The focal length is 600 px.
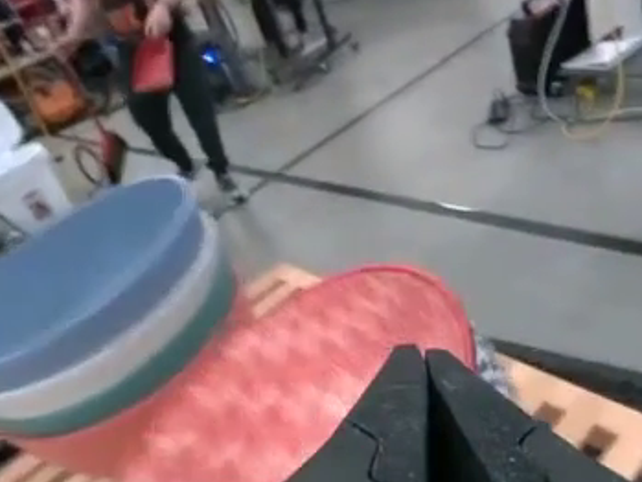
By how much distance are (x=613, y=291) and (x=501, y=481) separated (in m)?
1.775

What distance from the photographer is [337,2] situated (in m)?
5.683

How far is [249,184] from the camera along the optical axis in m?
3.174

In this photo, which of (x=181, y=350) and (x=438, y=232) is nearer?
(x=181, y=350)

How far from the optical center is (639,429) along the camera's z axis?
246 mm

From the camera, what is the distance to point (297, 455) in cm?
15.6

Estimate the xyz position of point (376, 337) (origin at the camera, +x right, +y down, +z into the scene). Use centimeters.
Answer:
(1.5, 2.6, 16.0)

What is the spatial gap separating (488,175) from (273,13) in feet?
9.291

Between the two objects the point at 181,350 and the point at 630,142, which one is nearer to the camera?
the point at 181,350

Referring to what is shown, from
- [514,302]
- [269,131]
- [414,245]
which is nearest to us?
[514,302]

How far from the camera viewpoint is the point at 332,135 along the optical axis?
3.350 metres

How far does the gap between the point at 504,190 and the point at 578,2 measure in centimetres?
94.2

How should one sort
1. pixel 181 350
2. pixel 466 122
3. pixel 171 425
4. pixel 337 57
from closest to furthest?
pixel 171 425 → pixel 181 350 → pixel 466 122 → pixel 337 57

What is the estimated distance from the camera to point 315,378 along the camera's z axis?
6.57 inches

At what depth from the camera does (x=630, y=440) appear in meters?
0.243

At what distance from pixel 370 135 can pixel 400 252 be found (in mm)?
1164

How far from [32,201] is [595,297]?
2.723 meters

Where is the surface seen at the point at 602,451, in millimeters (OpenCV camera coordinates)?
(124, 93, 249)

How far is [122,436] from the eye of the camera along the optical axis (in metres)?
0.284

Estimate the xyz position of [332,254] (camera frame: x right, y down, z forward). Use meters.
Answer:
(0.048, 0.056, 2.318)

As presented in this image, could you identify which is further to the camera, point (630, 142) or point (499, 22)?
point (499, 22)

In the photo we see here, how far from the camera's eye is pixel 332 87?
13.408 ft

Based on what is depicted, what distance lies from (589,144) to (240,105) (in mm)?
2748
